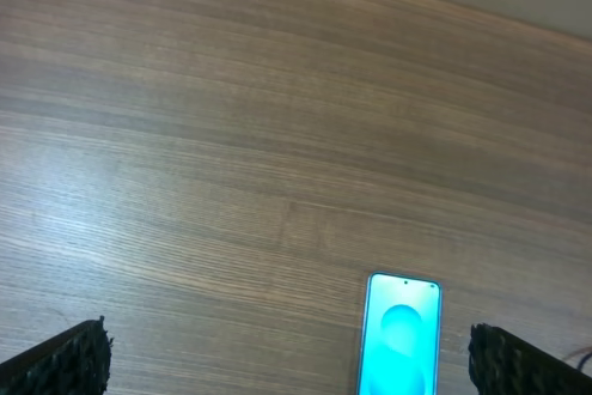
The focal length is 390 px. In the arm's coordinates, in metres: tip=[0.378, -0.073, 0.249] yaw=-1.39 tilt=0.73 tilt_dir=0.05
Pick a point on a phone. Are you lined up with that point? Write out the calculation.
Phone: at (401, 321)
Going straight down, the gripper lands at: (261, 321)
Error right in the picture: about 0.127 m
Error up in the picture: about 0.001 m
Picture right, in the arm's axes = (cos(yaw), sin(yaw)) = (cos(-1.39), sin(-1.39)) = (0.180, -0.984)
Picture up, in the arm's axes = (-sin(yaw), cos(yaw)) = (0.984, 0.180)
Move = error right * picture right + error up * picture up = 0.127 * (0.180, -0.984) + 0.001 * (0.984, 0.180) = (0.024, -0.125) m
Target = tip + move = (0.378, -0.073) + (0.024, -0.125) = (0.402, -0.198) m
Length of the move = sqrt(0.024^2 + (-0.125)^2) = 0.127 m
Lined up (within 0.02 m)? 0.127 >= 0.02, so no
